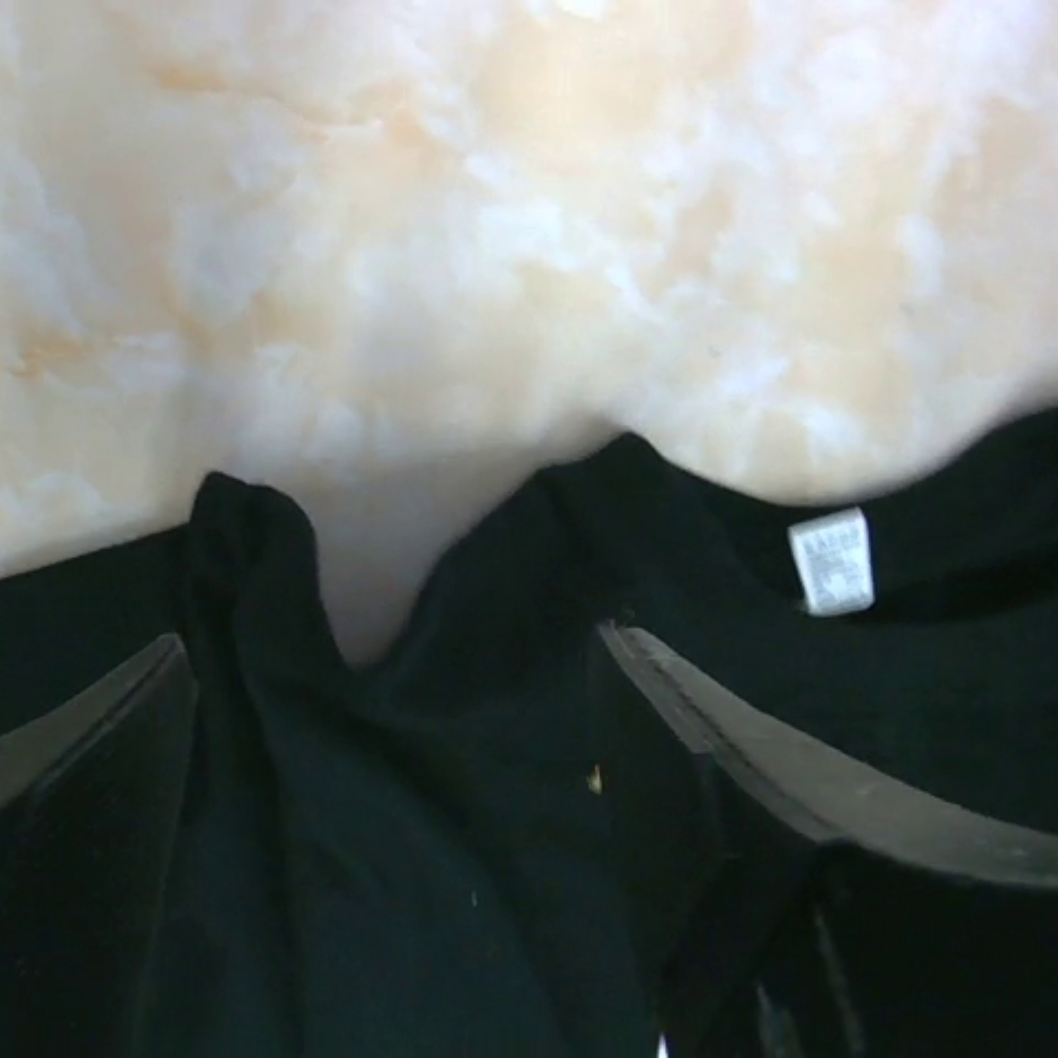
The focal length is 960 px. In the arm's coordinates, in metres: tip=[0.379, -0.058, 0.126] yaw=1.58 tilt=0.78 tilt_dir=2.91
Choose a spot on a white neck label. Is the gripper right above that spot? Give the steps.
White neck label: at (825, 538)
Spot straight below the gripper: (313, 560)
Gap right in the image ≈ 0.141 m
Gap up in the image ≈ 0.004 m
Image right, in the arm's axes = (cos(yaw), sin(yaw)) = (cos(1.58), sin(1.58)) = (-0.009, 1.000)
Image up, in the arm's axes = (-sin(yaw), cos(yaw)) = (-1.000, -0.009)
Move = gap right × image right + gap up × image up = 0.141 × (-0.009, 1.000) + 0.004 × (-1.000, -0.009) = (-0.005, 0.141) m
Target = tip + move = (0.379, -0.058) + (-0.005, 0.141) = (0.374, 0.083) m
Distance to move = √((-0.005)² + 0.141²) = 0.141 m
Lined up (within 0.02 m)? 0.141 ≥ 0.02, so no
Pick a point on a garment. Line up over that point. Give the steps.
Garment: at (437, 893)
Spot straight below the gripper: (313, 560)
Gap right in the image ≈ 0.032 m
Gap up in the image ≈ -0.093 m
Image right, in the arm's axes = (cos(yaw), sin(yaw)) = (cos(1.58), sin(1.58)) = (-0.009, 1.000)
Image up, in the arm's axes = (-sin(yaw), cos(yaw)) = (-1.000, -0.009)
Move = gap right × image right + gap up × image up = 0.032 × (-0.009, 1.000) + (-0.093) × (-1.000, -0.009) = (0.093, 0.033) m
Target = tip + move = (0.379, -0.058) + (0.093, 0.033) = (0.472, -0.025) m
Distance to move = √(0.093² + 0.033²) = 0.099 m
Lined up to begin with (within 0.02 m)? 0.099 ≥ 0.02, so no
